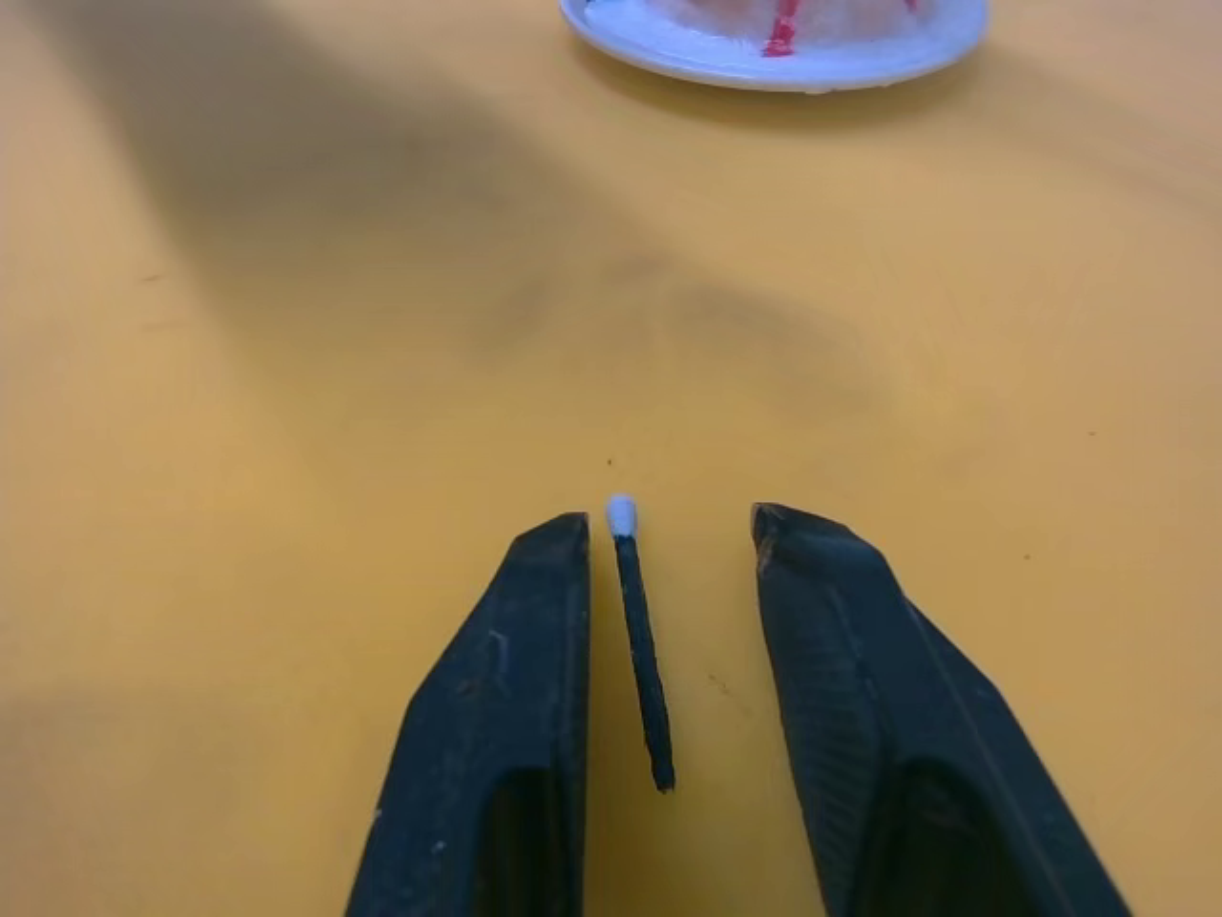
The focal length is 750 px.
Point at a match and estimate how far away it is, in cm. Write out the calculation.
Location: (642, 640)
Opposite edges: (619, 494), (664, 791)
Apparent size = sqrt((664 - 619)^2 + (791 - 494)^2) = 300 px
Real size: about 4.0 cm
Distance from the camera = focal length * real size / apparent size = 750 * 4.0 / 300 = 10.0 cm
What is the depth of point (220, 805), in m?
0.082
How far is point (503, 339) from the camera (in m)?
0.131
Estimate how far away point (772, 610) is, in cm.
9.0
